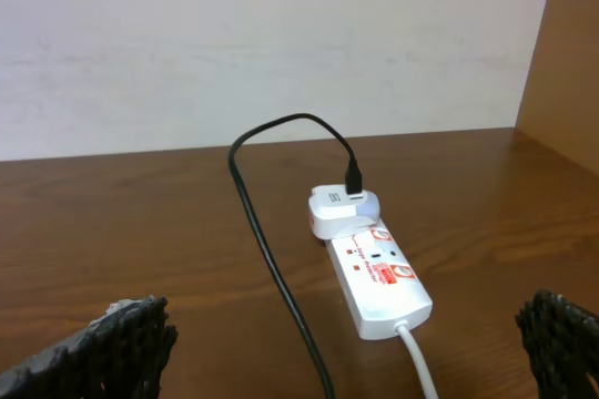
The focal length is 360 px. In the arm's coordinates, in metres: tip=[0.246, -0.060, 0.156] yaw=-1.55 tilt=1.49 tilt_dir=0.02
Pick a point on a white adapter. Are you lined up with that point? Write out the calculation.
White adapter: pixel (342, 212)
Going straight down, the gripper lands: below the picture
Error right in the picture ~ 0.005 m
Error up in the picture ~ 0.232 m
Picture right, in the arm's axes = (cos(yaw), sin(yaw)) = (cos(-1.55), sin(-1.55)) = (0.021, -1.000)
Picture up, in the arm's axes = (-sin(yaw), cos(yaw)) = (1.000, 0.021)
Move = error right * picture right + error up * picture up = 0.005 * (0.021, -1.000) + 0.232 * (1.000, 0.021) = (0.232, 0.000) m
New position = tip + move = (0.246, -0.060) + (0.232, 0.000) = (0.478, -0.060) m
Length of the move = sqrt(0.232**2 + 0.000**2) = 0.232 m
Lined up (within 0.02 m)? 0.232 >= 0.02, so no
